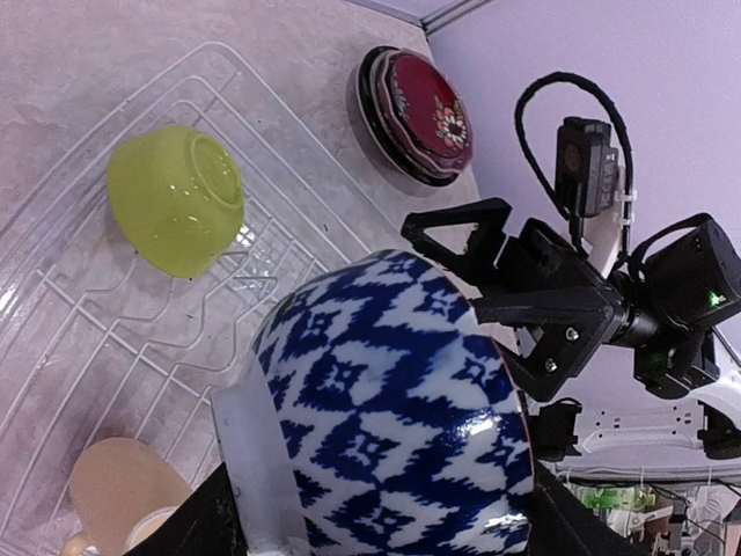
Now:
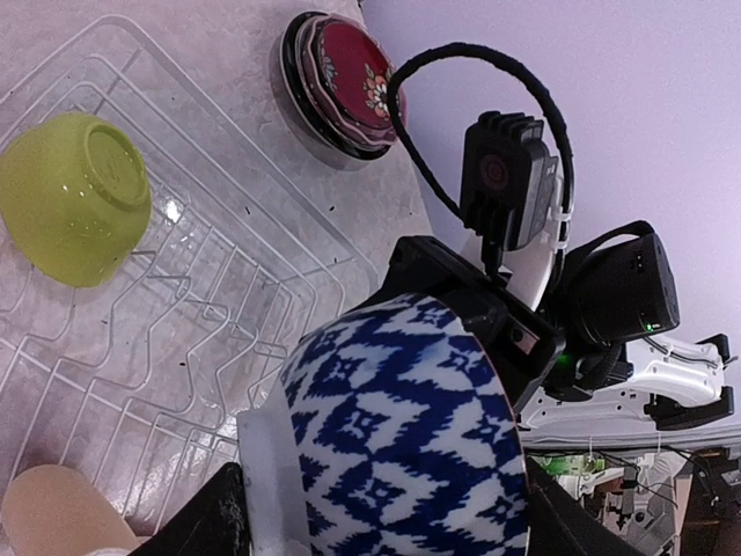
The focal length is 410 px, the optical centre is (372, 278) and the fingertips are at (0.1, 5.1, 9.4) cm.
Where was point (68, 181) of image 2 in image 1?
[176, 181]
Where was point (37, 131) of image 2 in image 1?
[149, 137]
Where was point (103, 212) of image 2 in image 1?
[204, 211]
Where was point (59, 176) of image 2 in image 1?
[168, 177]
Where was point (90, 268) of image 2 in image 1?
[189, 260]
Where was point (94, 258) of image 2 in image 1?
[193, 252]
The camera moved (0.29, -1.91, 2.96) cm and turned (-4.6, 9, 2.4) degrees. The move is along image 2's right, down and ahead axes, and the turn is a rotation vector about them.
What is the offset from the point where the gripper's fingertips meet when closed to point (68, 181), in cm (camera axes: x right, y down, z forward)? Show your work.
In image 1: (176, 181)
Lens distortion: too large to triangulate
Estimated depth ~ 16.4 cm
Right of the camera ~ -15.4 cm
Down from the camera ~ -4.9 cm
From the fingertips = (right, down, depth) - fingertips = (-15.4, -4.9, 16.4) - (0.1, 5.1, 9.4) = (-15.5, -10.0, 7.0) cm
If I closed now, would that point be between the fingertips? no
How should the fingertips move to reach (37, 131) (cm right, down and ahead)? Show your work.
In image 1: (149, 137)
Lens distortion: too large to triangulate
Estimated depth ~ 16.1 cm
Right of the camera ~ -18.3 cm
Down from the camera ~ -8.0 cm
From the fingertips = (right, down, depth) - fingertips = (-18.3, -8.0, 16.1) - (0.1, 5.1, 9.4) = (-18.4, -13.1, 6.7) cm
If I closed now, would that point be between the fingertips? no
